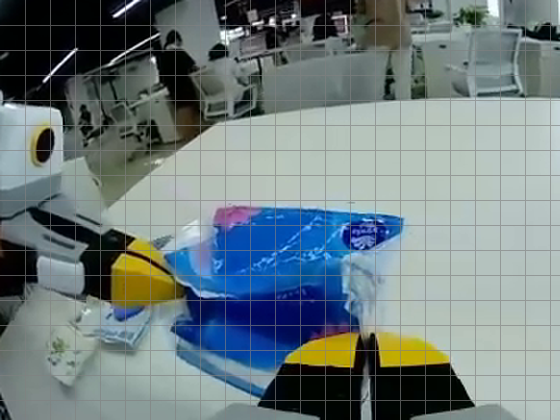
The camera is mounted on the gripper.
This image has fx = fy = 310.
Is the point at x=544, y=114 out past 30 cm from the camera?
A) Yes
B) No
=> A
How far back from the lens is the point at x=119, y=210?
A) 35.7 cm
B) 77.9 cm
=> B
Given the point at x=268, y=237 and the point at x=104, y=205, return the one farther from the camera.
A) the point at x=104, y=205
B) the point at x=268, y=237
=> A
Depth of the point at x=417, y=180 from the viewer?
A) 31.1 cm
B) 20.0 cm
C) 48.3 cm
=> C
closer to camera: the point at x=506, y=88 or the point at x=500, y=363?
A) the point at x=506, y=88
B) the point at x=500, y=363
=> B
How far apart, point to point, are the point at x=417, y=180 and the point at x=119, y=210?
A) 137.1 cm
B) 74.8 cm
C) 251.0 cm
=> B
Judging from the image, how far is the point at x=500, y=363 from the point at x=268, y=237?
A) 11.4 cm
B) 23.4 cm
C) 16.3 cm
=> B
